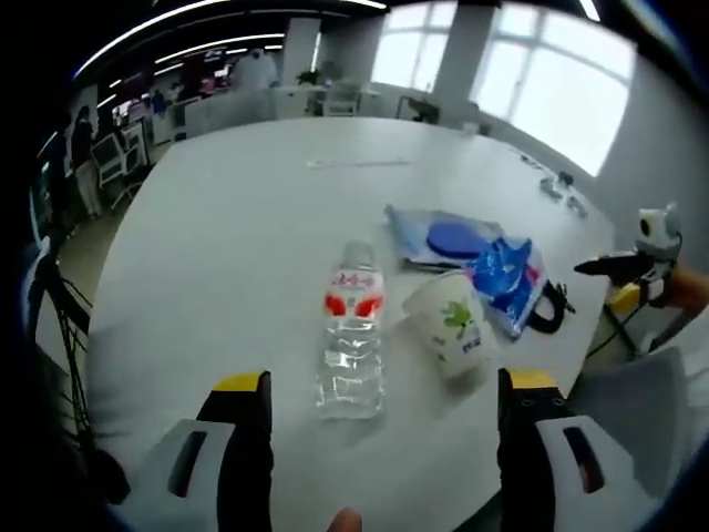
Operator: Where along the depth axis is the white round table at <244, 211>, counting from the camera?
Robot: 31.9 centimetres
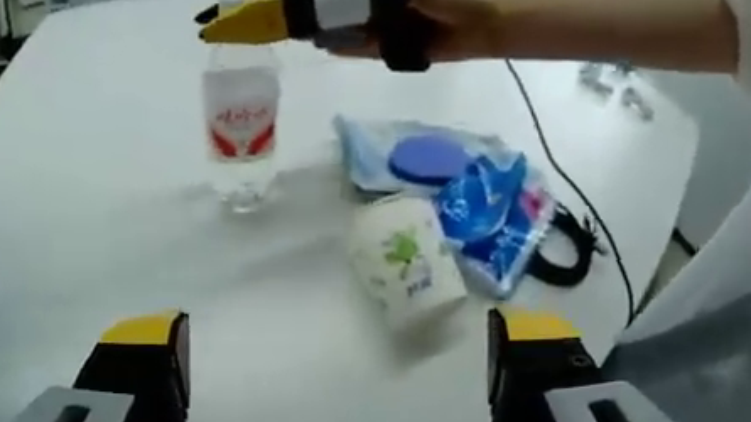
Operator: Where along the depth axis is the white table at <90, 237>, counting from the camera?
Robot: 25.0 centimetres
